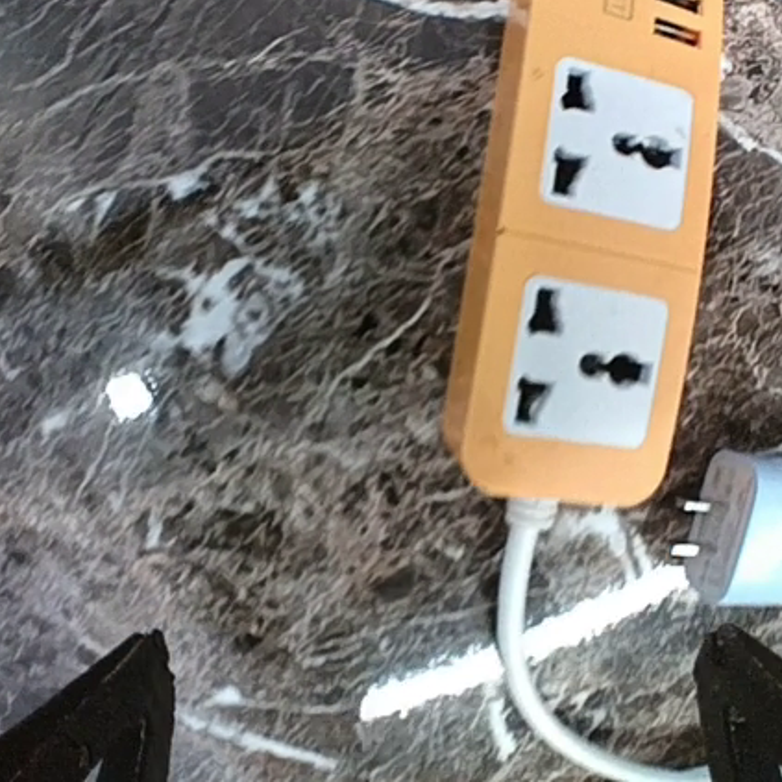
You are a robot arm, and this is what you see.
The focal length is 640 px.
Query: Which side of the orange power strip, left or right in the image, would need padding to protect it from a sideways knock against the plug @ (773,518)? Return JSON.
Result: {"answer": "right"}
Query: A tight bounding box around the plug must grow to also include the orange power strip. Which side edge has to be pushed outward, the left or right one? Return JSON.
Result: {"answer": "left"}
